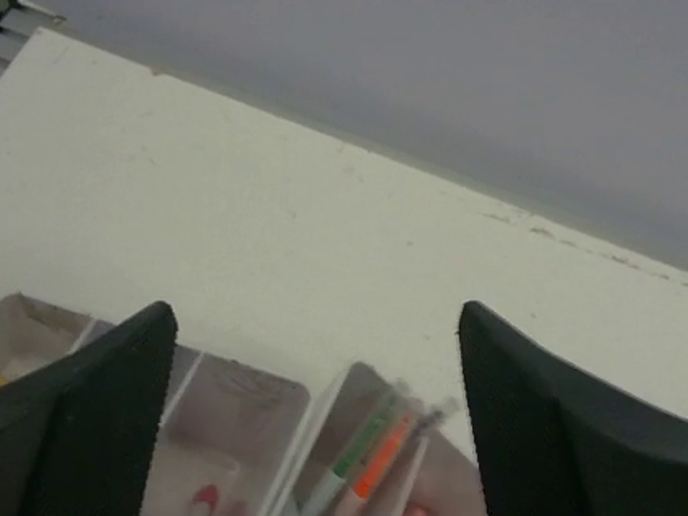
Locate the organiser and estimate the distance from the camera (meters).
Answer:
(303,407), 0.248 meters

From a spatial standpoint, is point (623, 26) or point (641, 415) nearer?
point (641, 415)

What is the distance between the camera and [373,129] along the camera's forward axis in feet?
1.728

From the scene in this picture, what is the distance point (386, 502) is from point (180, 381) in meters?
0.100

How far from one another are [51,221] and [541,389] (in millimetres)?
371

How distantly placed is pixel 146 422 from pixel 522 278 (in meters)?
0.399

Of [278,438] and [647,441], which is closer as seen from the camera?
[647,441]

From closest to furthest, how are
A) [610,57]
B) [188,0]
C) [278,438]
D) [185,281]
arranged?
1. [278,438]
2. [185,281]
3. [610,57]
4. [188,0]

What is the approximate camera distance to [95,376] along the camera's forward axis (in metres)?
0.108

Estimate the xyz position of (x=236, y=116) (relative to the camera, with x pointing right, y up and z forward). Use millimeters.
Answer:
(-82, 108, 483)

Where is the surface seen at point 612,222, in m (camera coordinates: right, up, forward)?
(0.235, 0.031, 0.556)

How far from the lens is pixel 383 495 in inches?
10.83

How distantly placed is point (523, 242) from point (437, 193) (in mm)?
80

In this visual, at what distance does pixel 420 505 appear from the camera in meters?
0.345

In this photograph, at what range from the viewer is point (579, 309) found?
0.491 m

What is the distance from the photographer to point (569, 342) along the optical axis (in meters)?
0.473

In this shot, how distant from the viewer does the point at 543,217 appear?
1.741 feet

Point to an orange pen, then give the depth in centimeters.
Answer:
(386, 456), 27.3 centimeters

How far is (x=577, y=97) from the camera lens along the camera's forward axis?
1.511 ft
